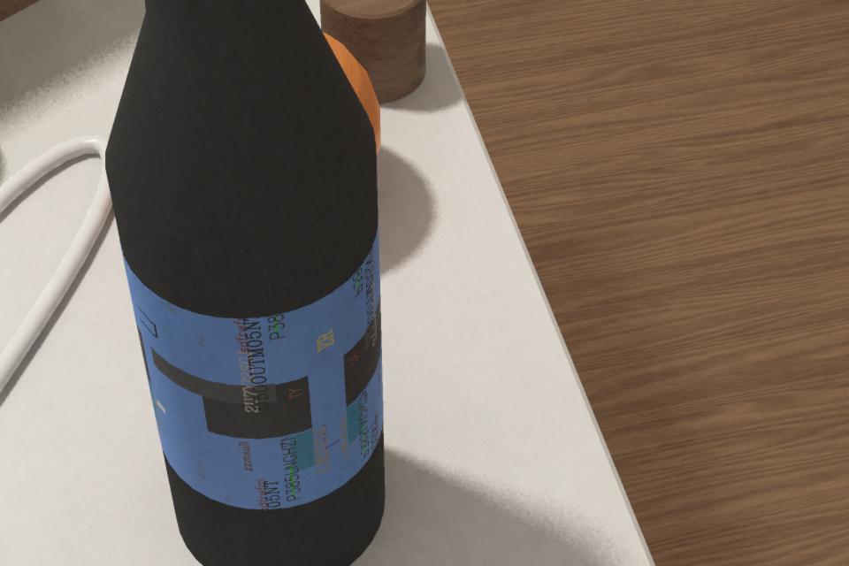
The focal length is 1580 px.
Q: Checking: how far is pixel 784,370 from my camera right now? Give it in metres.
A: Around 1.664 m
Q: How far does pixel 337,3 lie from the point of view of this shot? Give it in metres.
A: Around 0.541 m
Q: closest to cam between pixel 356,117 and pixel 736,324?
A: Pixel 356,117
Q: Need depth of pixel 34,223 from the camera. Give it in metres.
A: Around 0.527 m
